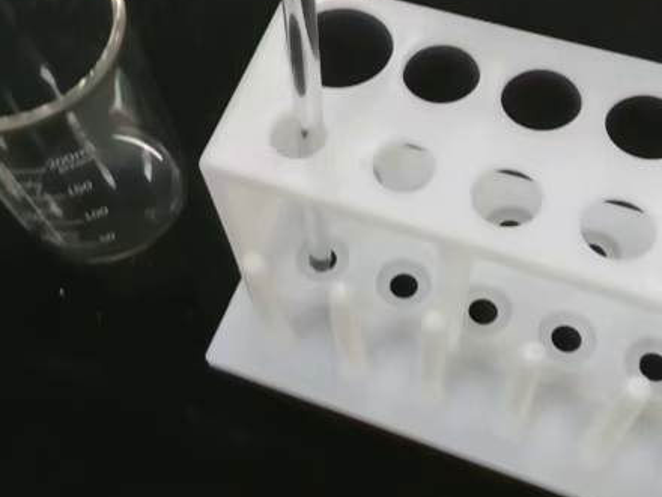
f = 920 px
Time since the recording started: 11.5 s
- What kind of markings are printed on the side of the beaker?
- White volume numbers and lines
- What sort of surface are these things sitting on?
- They are sitting on a dark, black surface.
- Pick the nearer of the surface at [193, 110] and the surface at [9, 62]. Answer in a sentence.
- Of the surface at [193, 110] and the surface at [9, 62], the camera is closer to the surface at [9, 62].
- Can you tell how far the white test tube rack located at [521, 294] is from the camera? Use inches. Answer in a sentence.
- Relative to the camera, the white test tube rack located at [521, 294] sits at a depth of 12.3 inches.
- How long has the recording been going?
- It has been going for 11.5 s.
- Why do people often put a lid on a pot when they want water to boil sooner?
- A lid traps heat and steam, so the water heats up faster.
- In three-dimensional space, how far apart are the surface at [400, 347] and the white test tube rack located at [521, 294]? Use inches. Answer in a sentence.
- The real-world distance between the surface at [400, 347] and the white test tube rack located at [521, 294] is approximately 1.8 inches.
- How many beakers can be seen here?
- There is one beaker.
